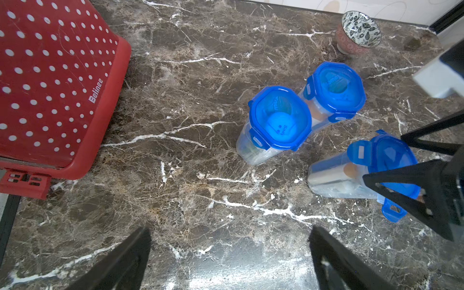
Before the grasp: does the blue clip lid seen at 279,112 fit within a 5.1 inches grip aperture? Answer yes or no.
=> Yes.
